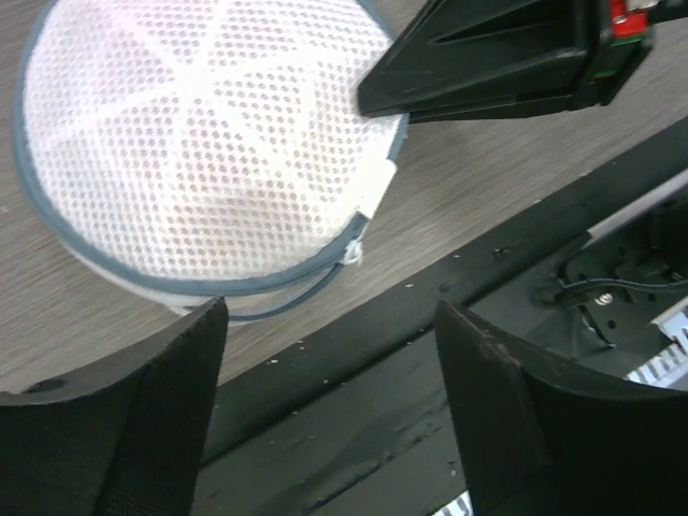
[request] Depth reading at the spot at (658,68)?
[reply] 35.8 cm.
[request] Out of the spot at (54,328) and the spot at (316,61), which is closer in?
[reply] The spot at (316,61).
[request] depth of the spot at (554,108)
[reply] 16.8 cm.
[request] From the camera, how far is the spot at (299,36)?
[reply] 18.1 cm.
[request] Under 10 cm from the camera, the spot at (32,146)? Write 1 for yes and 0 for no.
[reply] 0
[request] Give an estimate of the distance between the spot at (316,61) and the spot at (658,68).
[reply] 34.2 cm.
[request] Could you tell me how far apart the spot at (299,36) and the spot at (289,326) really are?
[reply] 17.9 cm.
